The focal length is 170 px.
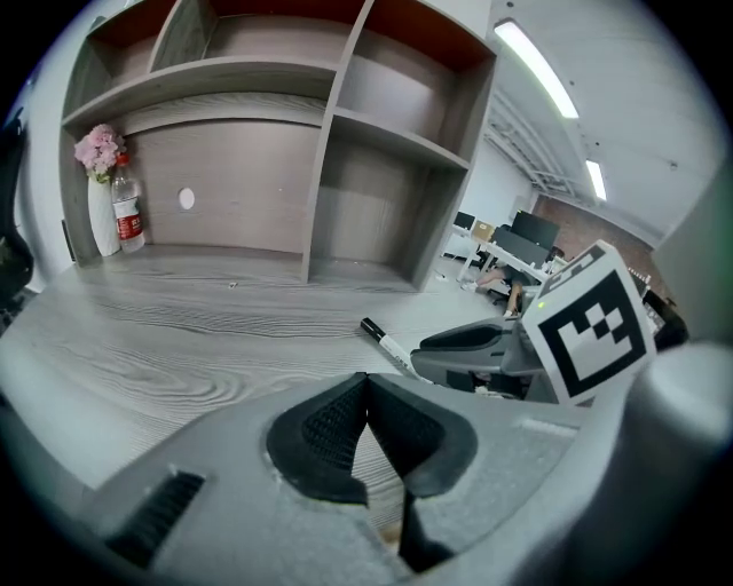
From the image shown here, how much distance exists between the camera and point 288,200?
1.057ft

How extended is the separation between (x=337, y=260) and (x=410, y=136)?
291mm

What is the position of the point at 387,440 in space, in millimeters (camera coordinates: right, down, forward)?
(12, 87, 81)

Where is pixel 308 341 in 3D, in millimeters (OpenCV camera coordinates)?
(-70, 62, 199)

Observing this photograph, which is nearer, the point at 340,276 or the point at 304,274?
the point at 304,274

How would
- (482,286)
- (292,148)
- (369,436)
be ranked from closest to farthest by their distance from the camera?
(369,436)
(292,148)
(482,286)

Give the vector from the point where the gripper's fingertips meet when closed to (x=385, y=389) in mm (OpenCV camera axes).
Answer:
(2, 1, -24)

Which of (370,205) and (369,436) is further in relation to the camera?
(370,205)

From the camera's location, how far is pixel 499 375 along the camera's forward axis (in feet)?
0.334

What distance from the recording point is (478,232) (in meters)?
2.243

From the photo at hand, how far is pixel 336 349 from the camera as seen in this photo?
7.88 inches

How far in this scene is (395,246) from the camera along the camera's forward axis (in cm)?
44.6

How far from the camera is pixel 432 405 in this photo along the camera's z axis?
6.1 cm

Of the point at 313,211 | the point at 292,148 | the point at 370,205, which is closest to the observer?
the point at 313,211

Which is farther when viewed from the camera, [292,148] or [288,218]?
[288,218]

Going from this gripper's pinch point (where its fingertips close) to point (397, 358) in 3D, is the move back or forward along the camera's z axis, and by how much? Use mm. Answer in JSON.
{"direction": "forward", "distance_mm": 96}

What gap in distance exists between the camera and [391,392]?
0.265ft

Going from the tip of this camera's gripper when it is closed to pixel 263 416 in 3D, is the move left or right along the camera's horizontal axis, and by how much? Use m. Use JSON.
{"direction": "left", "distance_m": 0.048}

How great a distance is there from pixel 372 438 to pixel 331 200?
0.402 metres

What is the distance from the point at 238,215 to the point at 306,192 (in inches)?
6.22

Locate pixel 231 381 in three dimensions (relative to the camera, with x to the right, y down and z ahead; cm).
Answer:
(-13.0, 8.8, 13.0)

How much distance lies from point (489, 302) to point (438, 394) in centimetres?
283.5

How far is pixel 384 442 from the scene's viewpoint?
85 millimetres

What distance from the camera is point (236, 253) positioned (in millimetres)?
319

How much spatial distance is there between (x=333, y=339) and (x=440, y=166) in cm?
37.7

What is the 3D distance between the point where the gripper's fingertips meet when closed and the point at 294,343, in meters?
0.123

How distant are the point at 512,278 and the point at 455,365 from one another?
8.961ft
